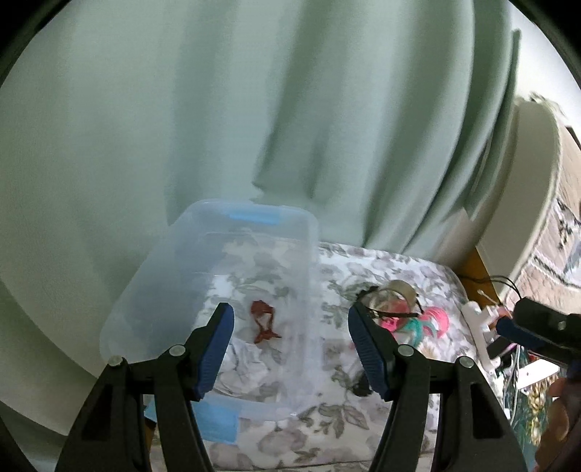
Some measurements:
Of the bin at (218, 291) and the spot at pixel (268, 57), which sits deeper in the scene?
bin at (218, 291)
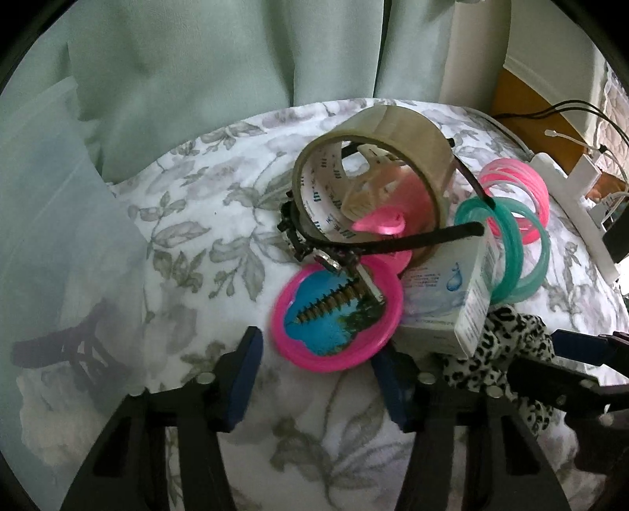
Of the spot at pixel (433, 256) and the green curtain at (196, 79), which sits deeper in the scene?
green curtain at (196, 79)
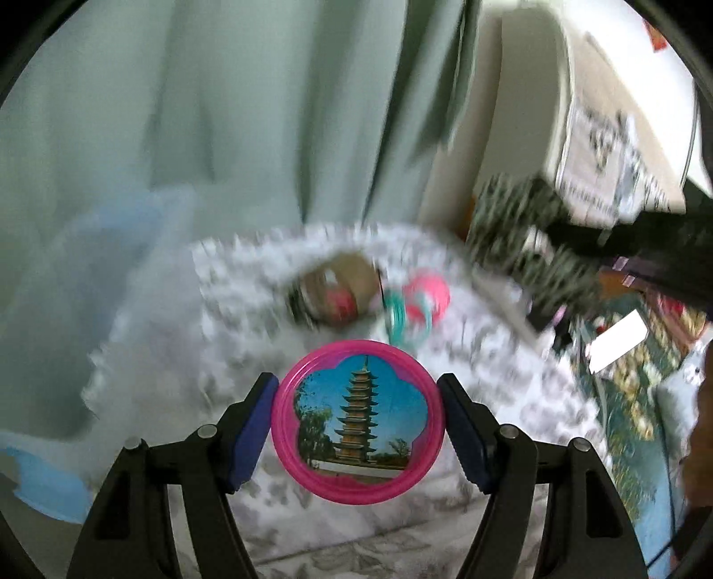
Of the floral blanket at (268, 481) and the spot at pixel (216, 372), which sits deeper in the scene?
spot at pixel (216, 372)
